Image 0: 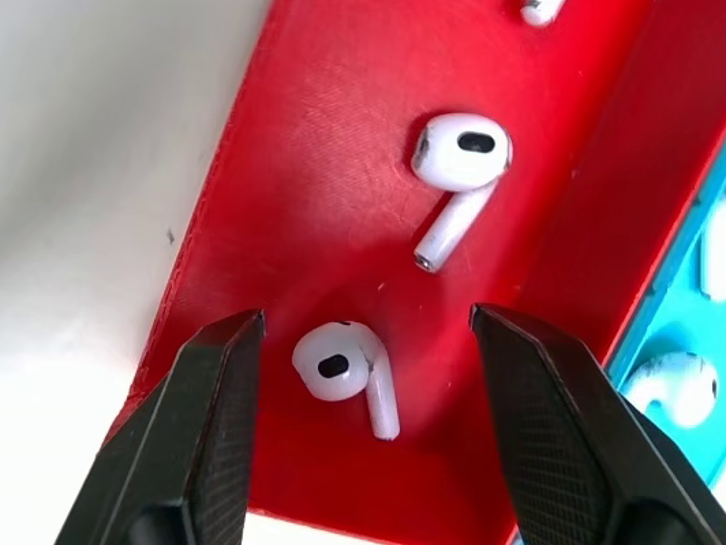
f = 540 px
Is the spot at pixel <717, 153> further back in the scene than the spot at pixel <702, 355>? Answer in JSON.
{"result": false}
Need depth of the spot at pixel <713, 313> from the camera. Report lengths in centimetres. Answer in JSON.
{"result_cm": 13.0}
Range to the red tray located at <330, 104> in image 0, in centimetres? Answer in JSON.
{"result_cm": 10.3}
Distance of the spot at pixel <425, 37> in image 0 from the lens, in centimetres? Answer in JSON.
{"result_cm": 10.2}
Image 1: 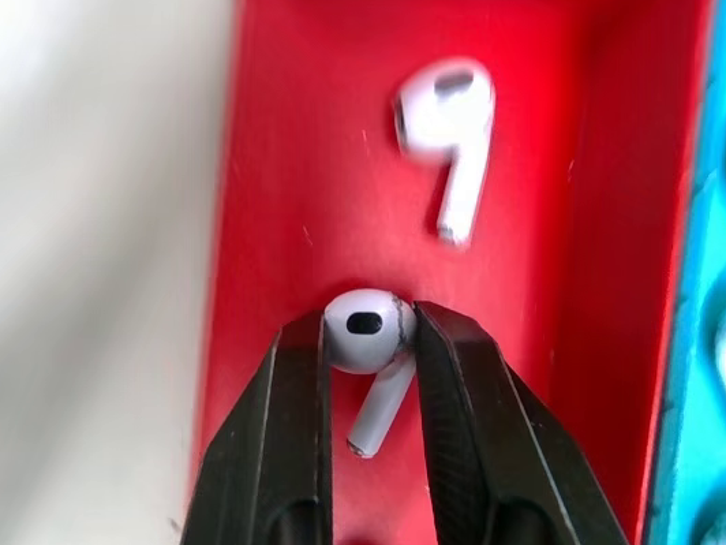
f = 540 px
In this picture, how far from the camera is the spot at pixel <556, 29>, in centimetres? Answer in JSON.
{"result_cm": 10.9}
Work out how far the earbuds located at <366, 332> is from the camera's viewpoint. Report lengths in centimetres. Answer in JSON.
{"result_cm": 9.3}
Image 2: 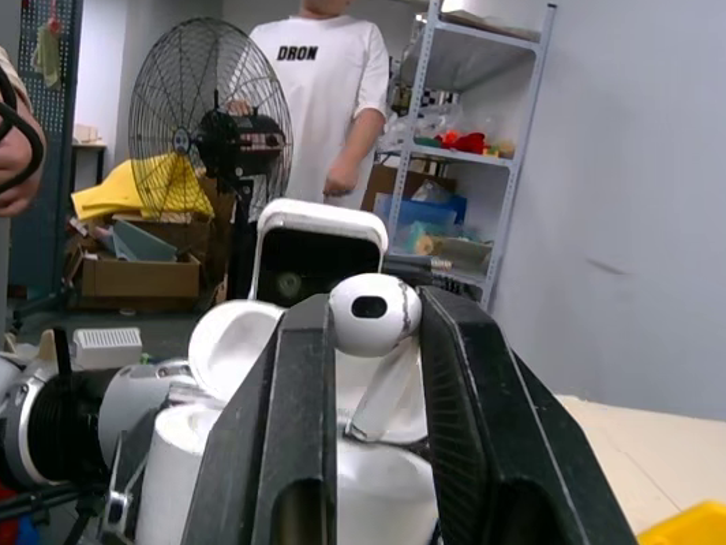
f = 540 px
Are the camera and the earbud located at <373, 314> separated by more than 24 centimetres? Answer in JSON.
{"result": false}
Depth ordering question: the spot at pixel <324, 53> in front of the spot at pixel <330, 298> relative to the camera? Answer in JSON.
{"result": false}
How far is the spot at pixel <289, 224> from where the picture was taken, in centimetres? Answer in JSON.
{"result_cm": 17.8}
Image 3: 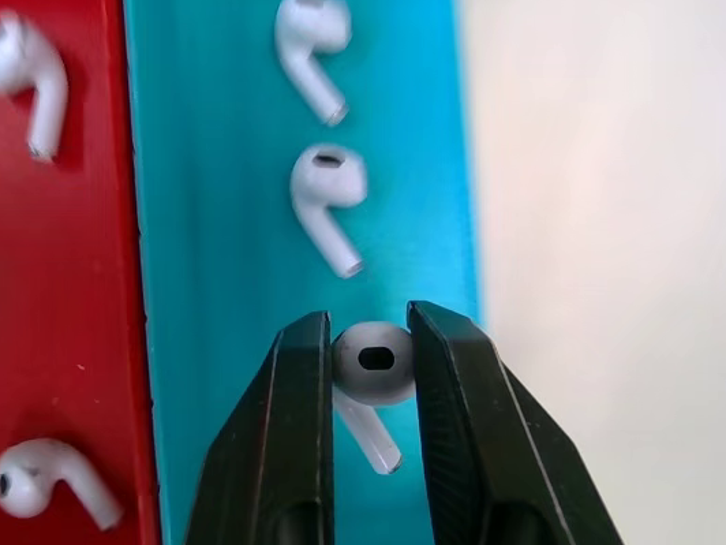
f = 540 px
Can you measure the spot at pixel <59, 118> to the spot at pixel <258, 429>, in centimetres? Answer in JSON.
{"result_cm": 16.3}
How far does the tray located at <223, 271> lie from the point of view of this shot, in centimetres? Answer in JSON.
{"result_cm": 18.6}
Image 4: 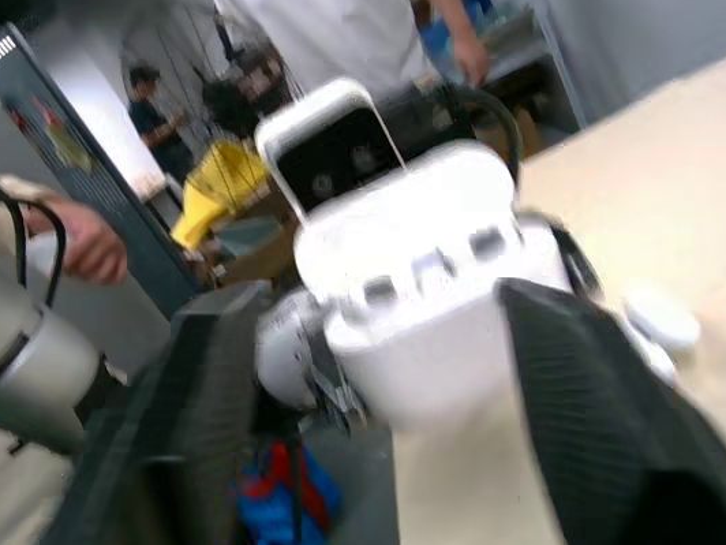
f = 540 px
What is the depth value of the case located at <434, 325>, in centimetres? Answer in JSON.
{"result_cm": 10.4}
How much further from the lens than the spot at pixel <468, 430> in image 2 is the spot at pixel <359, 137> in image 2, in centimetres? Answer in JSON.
{"result_cm": 125.4}
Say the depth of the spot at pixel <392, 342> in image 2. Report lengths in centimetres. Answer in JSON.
{"result_cm": 9.7}
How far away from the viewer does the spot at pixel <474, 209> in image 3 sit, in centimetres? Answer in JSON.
{"result_cm": 19.4}
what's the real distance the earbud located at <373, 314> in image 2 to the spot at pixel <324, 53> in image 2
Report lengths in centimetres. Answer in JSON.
{"result_cm": 131.5}
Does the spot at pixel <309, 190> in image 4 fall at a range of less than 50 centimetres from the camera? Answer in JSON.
{"result": true}
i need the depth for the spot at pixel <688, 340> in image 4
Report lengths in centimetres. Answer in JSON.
{"result_cm": 29.3}
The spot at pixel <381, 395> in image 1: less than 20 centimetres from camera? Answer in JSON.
{"result": true}
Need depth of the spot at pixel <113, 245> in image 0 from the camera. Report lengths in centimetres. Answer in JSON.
{"result_cm": 10.5}
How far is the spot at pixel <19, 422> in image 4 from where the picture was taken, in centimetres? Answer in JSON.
{"result_cm": 27.2}
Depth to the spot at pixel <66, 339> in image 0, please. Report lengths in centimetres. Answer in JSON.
{"result_cm": 10.9}
